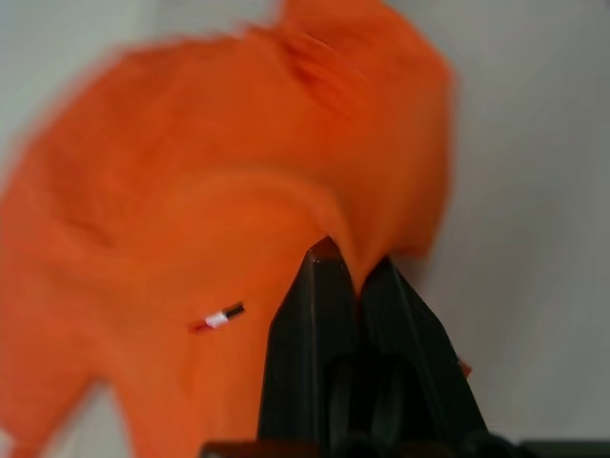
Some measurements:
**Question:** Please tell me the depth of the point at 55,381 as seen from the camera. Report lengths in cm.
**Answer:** 22.3 centimetres.

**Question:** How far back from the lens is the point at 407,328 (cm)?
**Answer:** 6.4 centimetres.

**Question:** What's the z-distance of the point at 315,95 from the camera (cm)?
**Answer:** 16.4 centimetres.

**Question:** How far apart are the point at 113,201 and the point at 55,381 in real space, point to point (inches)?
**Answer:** 4.6 inches.

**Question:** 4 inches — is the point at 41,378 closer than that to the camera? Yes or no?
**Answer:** No.

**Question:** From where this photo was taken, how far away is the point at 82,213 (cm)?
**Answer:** 21.7 centimetres.

